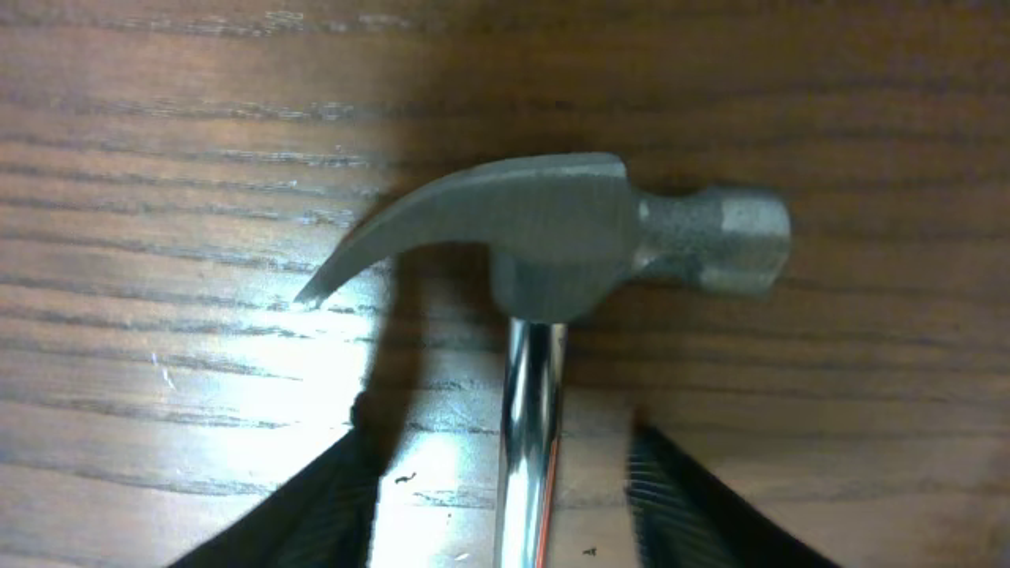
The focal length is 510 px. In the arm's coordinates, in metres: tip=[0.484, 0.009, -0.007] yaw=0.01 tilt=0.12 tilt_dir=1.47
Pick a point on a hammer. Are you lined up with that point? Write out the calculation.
Hammer: pixel (579, 234)
Going straight down, the gripper lands at: (499, 469)
Gap right in the picture ≈ 0.010 m
Gap up in the picture ≈ 0.047 m
Picture right, in the arm's axes = (cos(yaw), sin(yaw)) = (cos(0.01), sin(0.01)) = (1.000, 0.010)
Picture up, in the arm's axes = (-sin(yaw), cos(yaw)) = (-0.010, 1.000)
Move = gap right × picture right + gap up × picture up = 0.010 × (1.000, 0.010) + 0.047 × (-0.010, 1.000) = (0.010, 0.047) m
New position = tip + move = (0.484, 0.009) + (0.010, 0.047) = (0.494, 0.056) m
Length of the move = √(0.010² + 0.047²) = 0.048 m
Lined up (within 0.02 m)? 0.048 ≥ 0.02, so no
